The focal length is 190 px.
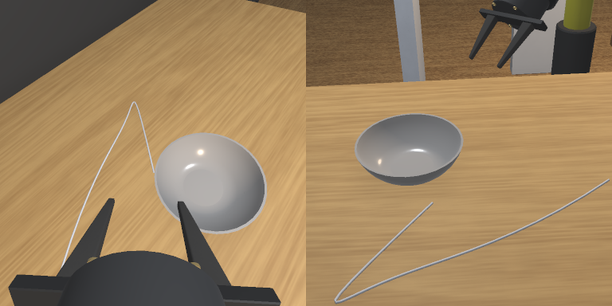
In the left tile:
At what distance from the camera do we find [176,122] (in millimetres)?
379

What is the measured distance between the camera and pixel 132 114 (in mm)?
397

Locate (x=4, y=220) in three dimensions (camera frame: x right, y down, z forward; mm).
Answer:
(-243, 110, 298)

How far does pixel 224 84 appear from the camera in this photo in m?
0.42

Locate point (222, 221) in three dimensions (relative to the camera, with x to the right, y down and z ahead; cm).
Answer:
(9.4, 9.2, 26.3)

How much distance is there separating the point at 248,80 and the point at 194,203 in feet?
1.01

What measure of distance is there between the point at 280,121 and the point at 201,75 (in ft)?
0.62

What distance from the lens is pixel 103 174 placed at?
1.081ft

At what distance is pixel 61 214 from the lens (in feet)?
0.98

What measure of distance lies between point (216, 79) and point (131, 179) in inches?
11.72

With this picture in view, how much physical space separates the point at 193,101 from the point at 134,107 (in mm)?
127

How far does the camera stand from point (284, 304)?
23.2cm

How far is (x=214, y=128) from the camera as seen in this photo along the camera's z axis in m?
0.37

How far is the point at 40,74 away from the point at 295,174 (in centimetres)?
61.7

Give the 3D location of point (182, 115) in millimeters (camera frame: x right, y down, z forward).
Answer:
(59, -77, 387)

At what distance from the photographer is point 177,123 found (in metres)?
0.38

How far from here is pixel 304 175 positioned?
1.019 ft
